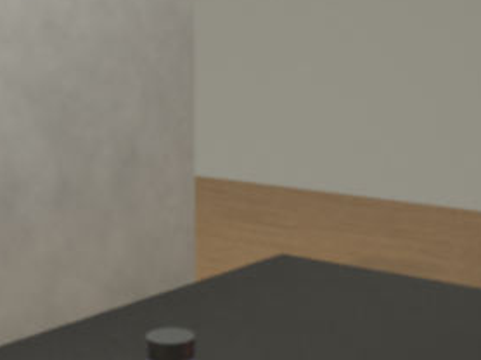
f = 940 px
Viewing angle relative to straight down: 81°
